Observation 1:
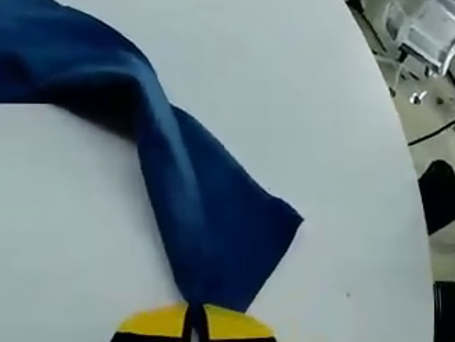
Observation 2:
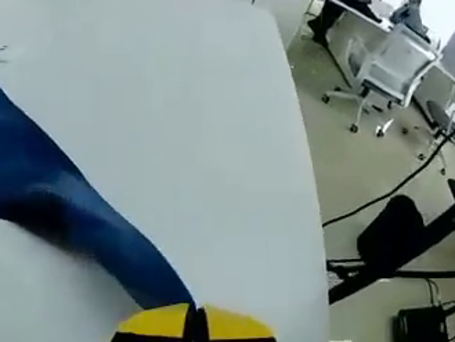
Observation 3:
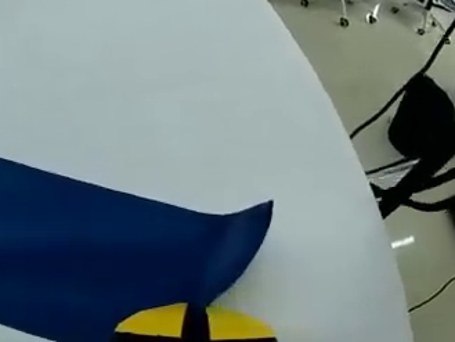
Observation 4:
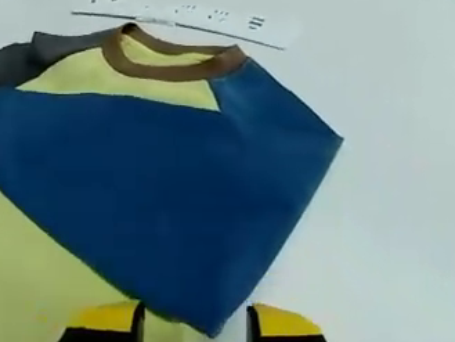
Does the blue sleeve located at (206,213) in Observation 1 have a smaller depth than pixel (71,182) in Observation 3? yes
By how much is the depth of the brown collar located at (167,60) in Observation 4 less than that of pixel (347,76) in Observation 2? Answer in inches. 92.7 inches
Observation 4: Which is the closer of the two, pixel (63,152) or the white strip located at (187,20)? pixel (63,152)
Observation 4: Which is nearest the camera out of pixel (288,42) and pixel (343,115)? pixel (343,115)
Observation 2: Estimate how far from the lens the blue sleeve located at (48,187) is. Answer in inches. roughly 8.4 inches
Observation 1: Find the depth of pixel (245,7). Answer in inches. roughly 12.6 inches
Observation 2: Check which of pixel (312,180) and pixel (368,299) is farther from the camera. pixel (368,299)
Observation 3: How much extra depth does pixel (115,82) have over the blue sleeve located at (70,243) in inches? roughly 3.3 inches
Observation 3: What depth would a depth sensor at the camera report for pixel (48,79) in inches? roughly 9.5 inches
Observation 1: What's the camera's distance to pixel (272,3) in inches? roughly 13.9 inches
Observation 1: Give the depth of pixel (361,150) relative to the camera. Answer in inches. roughly 8.9 inches
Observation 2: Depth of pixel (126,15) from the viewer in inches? roughly 20.1 inches
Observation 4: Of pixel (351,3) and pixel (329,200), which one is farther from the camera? pixel (351,3)
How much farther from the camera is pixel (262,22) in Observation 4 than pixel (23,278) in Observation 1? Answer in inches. 6.6 inches
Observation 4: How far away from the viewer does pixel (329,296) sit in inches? roughly 5.7 inches
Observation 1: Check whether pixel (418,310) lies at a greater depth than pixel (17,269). yes
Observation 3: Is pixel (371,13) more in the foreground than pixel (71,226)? no
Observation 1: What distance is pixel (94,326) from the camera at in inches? roughly 4.3 inches
